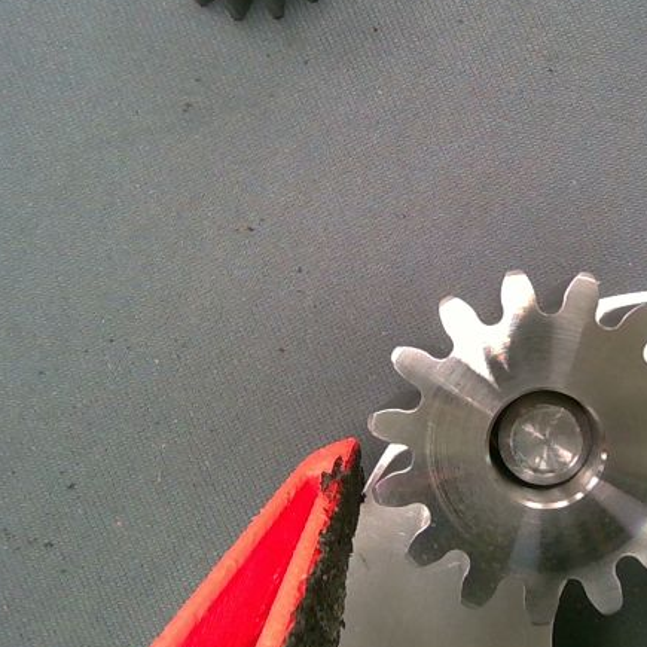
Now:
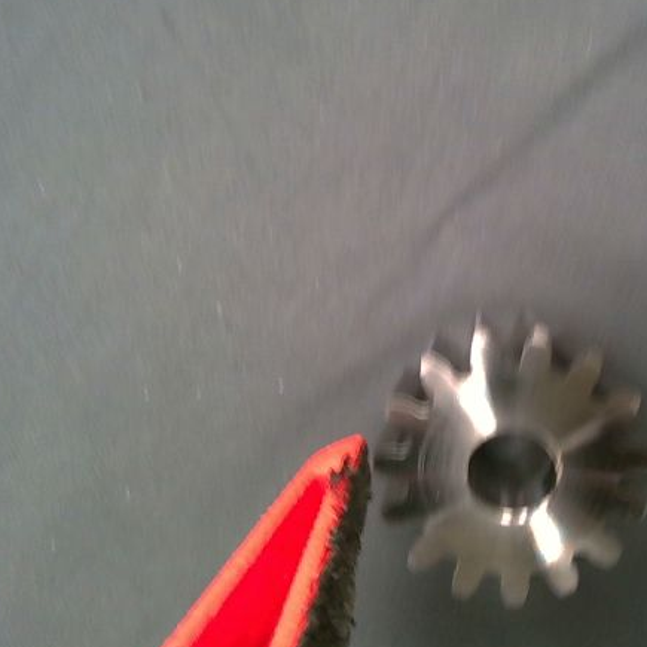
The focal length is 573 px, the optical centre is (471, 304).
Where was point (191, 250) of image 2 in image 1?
out of view
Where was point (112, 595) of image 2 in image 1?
out of view
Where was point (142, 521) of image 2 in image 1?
out of view
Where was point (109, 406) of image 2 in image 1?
out of view
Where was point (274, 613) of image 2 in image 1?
on the gripper
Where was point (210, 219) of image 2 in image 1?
out of view
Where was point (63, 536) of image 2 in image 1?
out of view
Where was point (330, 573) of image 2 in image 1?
on the gripper
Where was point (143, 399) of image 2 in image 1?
out of view
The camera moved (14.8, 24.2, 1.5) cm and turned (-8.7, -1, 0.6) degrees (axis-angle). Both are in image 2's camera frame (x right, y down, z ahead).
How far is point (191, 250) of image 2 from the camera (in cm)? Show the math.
Same point in image 1: out of view, so can't triangulate
Depth by eye ≈ 13.1 cm
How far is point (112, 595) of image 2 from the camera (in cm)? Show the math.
Same point in image 1: out of view, so can't triangulate
Depth by eye ≈ 13.5 cm
